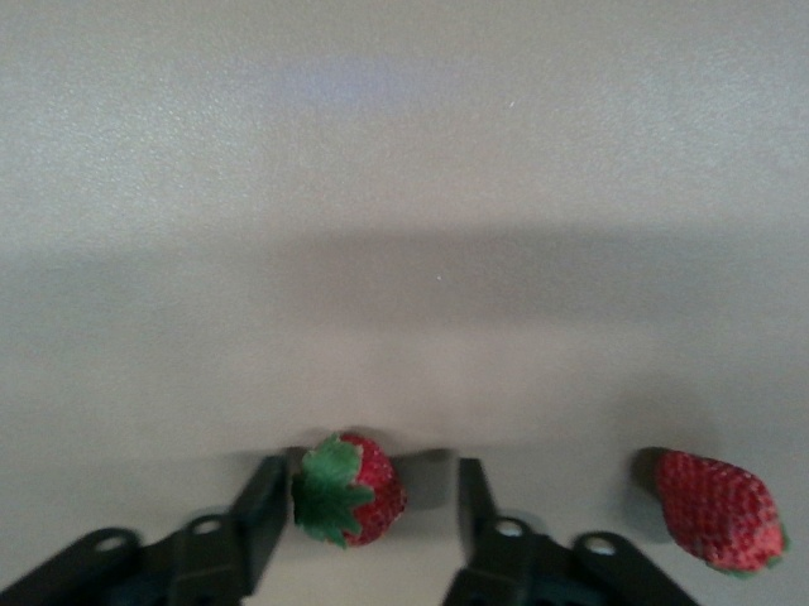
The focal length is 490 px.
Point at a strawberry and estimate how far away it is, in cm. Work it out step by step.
Pixel: (349, 498)
Edges: (299, 526), (389, 461)
Size in the image = sqrt((389 - 299)**2 + (526 - 461)**2) = 111 px
Physical size ~ 3.1 cm
Distance = focal length * physical size / size in the image = 490 * 3.1 / 111 = 13.7 cm
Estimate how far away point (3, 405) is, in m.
0.151
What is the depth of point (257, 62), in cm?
13.4
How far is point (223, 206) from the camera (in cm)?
14.1
